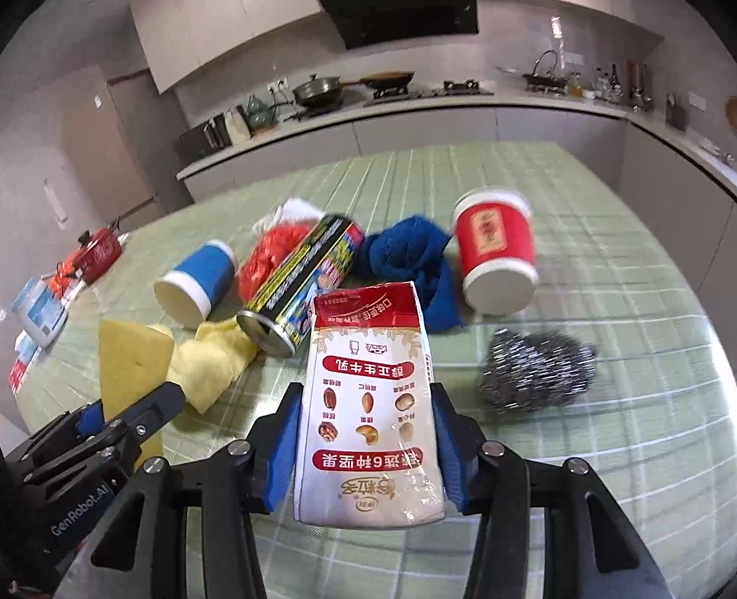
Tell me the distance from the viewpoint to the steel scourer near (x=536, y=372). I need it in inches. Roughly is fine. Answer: The camera is 5 in from the steel scourer near (x=536, y=372).
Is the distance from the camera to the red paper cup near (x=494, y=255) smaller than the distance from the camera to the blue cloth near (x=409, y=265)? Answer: Yes
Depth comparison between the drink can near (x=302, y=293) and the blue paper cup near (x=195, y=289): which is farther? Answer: The blue paper cup is deeper.
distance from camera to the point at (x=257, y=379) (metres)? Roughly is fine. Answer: Looks like 0.21 m.
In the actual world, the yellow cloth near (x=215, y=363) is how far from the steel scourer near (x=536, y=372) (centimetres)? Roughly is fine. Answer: That's roughly 20 cm.
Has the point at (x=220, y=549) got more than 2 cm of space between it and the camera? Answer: Yes
